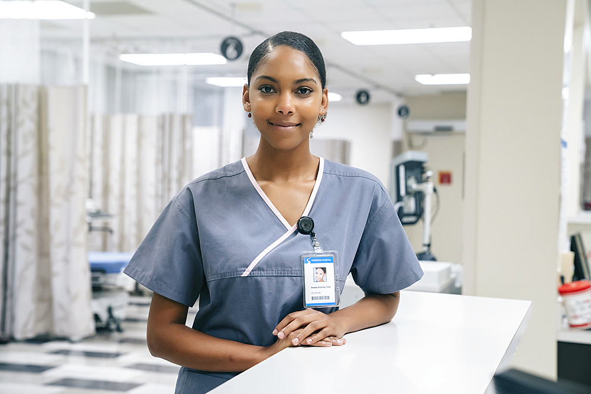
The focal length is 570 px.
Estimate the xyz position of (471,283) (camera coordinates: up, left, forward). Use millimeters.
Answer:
(-330, -673, 2172)

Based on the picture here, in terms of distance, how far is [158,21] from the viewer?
19.4 feet

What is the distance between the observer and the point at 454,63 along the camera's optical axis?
751 cm

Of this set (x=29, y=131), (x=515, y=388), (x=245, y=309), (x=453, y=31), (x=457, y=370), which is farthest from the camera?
(x=453, y=31)

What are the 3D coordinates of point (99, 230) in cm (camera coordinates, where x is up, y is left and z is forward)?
(-35, 203, 586)

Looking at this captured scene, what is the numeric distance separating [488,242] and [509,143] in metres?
0.37

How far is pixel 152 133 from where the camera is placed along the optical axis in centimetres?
631

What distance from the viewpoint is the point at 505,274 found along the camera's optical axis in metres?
2.12

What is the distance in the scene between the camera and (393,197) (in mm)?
3617

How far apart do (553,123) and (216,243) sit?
142 cm

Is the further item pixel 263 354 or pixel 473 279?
pixel 473 279

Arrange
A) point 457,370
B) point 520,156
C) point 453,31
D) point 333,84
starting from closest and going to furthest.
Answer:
1. point 457,370
2. point 520,156
3. point 453,31
4. point 333,84

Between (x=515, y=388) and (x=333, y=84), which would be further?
(x=333, y=84)

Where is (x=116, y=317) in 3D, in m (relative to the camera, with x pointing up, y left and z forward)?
(-1.10, 1.63, 5.15)

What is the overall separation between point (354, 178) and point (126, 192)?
556cm

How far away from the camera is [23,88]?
443 centimetres

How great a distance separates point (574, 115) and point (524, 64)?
261 cm

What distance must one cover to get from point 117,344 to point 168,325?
3720 millimetres

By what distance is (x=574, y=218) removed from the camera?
3568 millimetres

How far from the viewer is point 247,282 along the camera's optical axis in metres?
1.17

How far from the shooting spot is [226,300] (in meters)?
1.19

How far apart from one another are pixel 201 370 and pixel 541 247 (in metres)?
1.40

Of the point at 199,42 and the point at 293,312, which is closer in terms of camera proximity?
the point at 293,312
